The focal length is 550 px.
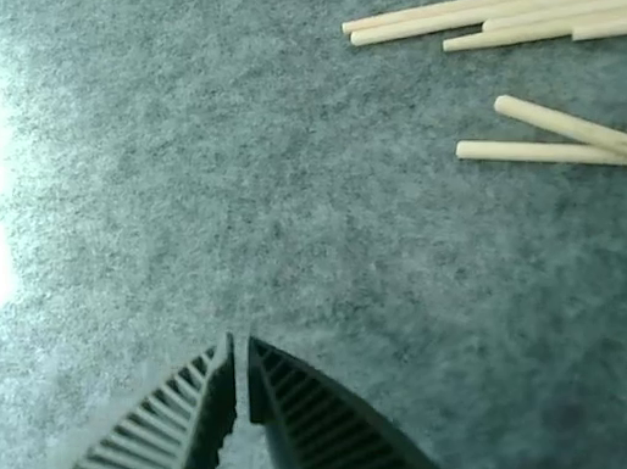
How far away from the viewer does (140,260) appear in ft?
0.654

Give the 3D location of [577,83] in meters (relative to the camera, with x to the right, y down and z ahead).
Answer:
(0.085, -0.049, 0.184)

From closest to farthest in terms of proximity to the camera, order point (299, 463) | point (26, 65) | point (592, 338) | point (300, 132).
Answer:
point (299, 463), point (592, 338), point (300, 132), point (26, 65)

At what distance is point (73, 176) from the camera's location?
0.225m

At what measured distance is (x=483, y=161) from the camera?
0.593 ft

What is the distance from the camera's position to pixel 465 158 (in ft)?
0.596

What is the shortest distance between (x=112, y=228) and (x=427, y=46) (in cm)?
13.6

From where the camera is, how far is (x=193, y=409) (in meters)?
0.098

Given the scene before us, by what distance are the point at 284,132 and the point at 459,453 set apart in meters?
0.124

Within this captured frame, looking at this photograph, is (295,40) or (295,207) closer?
(295,207)

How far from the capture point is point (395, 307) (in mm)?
168

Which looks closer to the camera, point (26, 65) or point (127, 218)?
point (127, 218)

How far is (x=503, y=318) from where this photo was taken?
0.521 ft

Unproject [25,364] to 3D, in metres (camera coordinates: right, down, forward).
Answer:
(-0.103, 0.047, 0.193)

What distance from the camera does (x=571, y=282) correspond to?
15.8 cm

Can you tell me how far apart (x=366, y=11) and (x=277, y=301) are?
0.121 meters

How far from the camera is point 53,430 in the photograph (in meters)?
0.180

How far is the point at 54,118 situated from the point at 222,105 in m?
0.082

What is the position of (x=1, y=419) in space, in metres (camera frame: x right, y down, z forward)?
(-0.108, 0.065, 0.186)

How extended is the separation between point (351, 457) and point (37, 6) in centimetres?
28.6

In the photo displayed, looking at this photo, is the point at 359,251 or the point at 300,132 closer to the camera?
the point at 359,251

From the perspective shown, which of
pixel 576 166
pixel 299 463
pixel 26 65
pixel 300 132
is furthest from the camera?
pixel 26 65
